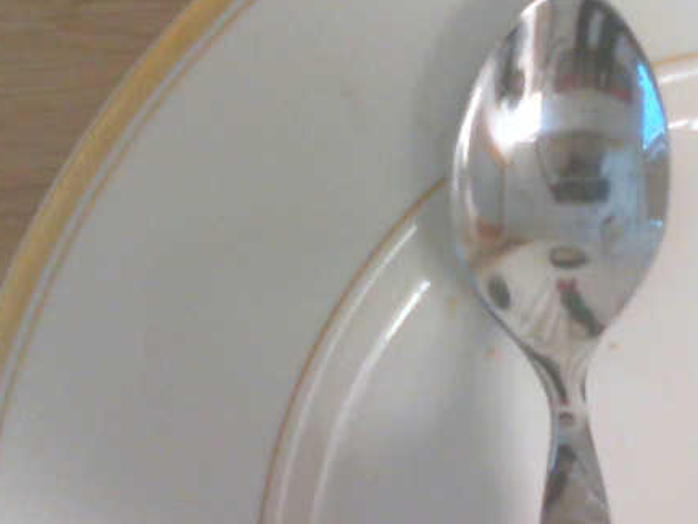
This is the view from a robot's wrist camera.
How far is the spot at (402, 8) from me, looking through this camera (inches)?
6.0
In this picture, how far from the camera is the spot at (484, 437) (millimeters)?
154
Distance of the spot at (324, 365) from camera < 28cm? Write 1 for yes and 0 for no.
1
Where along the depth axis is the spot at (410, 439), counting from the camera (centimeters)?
15.3
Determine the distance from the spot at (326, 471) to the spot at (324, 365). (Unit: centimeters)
1.7
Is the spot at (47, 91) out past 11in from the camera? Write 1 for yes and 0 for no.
0
